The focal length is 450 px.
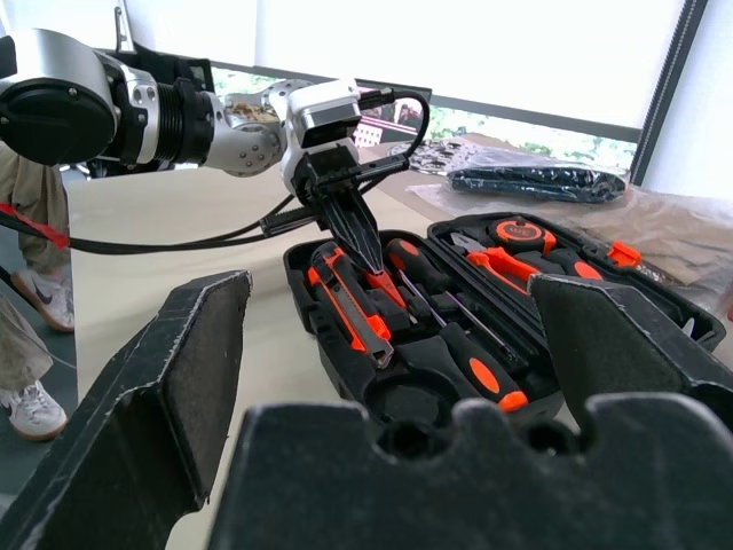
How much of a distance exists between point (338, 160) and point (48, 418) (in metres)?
1.205

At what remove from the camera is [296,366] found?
1.080ft

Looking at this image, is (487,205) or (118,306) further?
(487,205)

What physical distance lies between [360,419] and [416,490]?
0.035 ft

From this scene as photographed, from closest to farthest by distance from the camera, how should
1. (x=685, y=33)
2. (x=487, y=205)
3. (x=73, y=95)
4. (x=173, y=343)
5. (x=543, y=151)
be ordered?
(x=173, y=343) < (x=73, y=95) < (x=487, y=205) < (x=685, y=33) < (x=543, y=151)

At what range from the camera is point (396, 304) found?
0.358 metres

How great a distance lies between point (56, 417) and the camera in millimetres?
1155

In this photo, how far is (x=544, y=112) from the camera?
3.115ft

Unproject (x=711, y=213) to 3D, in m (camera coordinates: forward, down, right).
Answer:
(0.539, -0.069, 0.425)

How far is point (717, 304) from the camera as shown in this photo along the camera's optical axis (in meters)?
0.389

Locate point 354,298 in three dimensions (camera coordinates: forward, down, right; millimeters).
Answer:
(347, 21, -3)

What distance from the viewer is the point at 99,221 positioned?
521 mm

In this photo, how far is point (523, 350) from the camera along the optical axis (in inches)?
12.39

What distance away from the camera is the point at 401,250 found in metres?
0.418

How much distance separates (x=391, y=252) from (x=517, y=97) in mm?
741

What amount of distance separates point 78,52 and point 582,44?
900 millimetres

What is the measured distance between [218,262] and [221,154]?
13.0 cm

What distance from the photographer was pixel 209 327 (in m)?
0.075

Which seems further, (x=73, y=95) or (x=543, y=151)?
(x=543, y=151)

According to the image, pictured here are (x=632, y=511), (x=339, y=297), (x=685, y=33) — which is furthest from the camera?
(x=685, y=33)

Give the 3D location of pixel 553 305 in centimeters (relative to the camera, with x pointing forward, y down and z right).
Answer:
(9.3, 0.7, 4.0)

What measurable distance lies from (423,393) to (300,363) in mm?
95

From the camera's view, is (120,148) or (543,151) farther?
(543,151)
